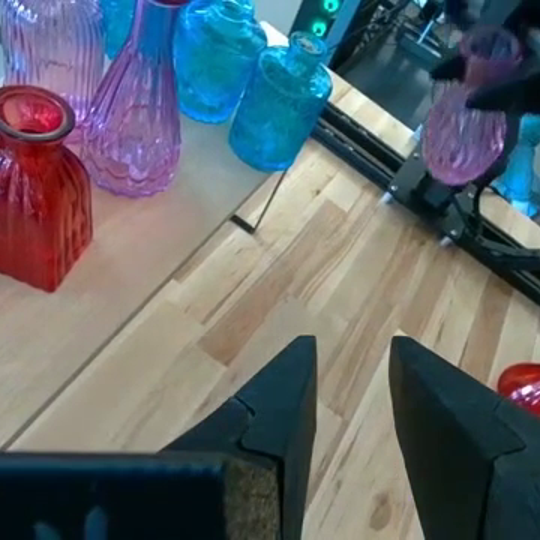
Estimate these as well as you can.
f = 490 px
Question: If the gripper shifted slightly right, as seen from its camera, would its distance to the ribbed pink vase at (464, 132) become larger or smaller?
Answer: Smaller.

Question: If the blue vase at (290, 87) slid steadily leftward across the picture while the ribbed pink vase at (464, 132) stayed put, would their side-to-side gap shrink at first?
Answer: No.

